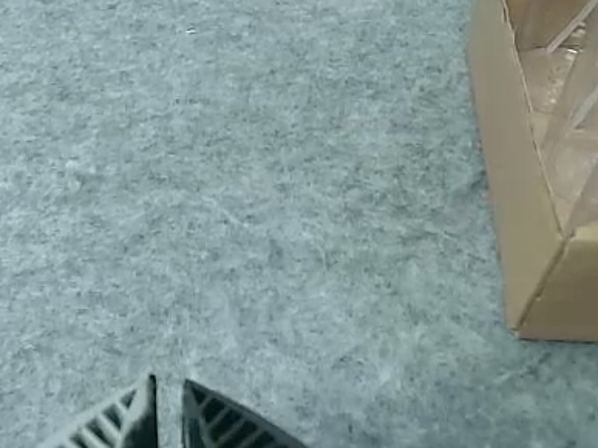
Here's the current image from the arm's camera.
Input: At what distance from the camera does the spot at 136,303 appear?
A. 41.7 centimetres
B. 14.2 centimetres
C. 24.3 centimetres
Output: C
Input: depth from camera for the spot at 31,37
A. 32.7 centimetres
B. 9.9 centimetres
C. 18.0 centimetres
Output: A
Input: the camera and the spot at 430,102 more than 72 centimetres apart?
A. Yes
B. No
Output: B
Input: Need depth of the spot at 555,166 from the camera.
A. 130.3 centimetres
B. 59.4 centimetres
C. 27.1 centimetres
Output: C
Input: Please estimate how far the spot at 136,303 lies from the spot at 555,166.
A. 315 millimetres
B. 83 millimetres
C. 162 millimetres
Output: C
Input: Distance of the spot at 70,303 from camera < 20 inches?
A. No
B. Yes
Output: B
